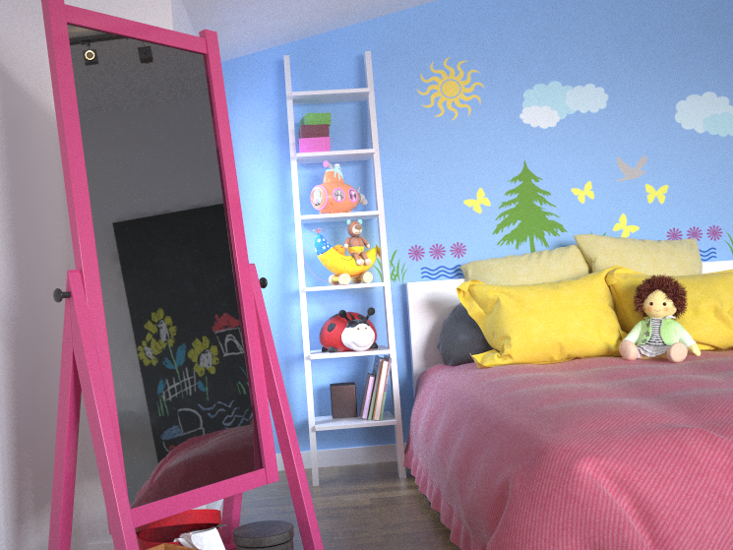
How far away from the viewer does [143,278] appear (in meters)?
1.92

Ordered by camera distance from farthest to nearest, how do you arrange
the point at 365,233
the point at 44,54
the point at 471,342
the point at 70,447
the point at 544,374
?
the point at 365,233
the point at 471,342
the point at 544,374
the point at 44,54
the point at 70,447

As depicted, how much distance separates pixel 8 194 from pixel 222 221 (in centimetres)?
54

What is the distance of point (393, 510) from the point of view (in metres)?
3.12

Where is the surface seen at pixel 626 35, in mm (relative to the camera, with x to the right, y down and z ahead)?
(1210, -1114, 4083)

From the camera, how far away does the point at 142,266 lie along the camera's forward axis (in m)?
1.92

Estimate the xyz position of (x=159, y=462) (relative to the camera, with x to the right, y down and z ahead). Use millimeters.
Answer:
(-447, 407, 1876)

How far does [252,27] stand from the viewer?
357cm

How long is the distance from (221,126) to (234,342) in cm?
54

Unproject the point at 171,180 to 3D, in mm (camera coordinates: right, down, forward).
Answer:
(-455, -220, 2030)

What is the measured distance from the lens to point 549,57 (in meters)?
4.05

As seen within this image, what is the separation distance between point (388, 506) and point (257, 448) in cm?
120

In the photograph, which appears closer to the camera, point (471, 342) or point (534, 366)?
point (534, 366)

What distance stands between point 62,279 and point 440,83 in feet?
6.85

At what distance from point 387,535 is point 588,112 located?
7.38 ft

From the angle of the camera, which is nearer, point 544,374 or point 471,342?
point 544,374

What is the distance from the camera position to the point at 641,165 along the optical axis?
408cm

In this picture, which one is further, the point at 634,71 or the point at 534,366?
the point at 634,71

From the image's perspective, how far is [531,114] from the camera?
4.04m

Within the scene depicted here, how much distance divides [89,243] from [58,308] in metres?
0.81

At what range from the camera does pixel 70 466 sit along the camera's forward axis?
1.81m

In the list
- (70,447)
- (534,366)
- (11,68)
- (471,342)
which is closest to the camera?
(70,447)

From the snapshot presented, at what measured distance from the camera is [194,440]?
1.96 m
